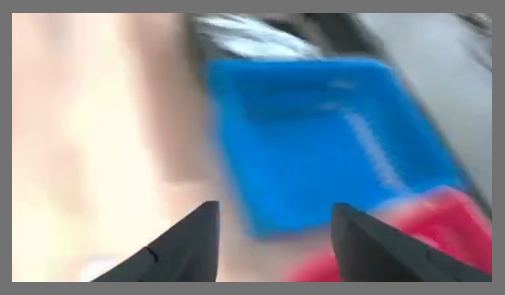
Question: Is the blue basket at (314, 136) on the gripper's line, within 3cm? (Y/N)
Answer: N.

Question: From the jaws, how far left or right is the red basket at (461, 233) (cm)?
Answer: Right: 13.6cm.

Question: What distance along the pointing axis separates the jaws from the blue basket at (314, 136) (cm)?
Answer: 19.0cm.

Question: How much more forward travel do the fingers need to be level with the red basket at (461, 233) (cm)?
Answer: 11.2cm.

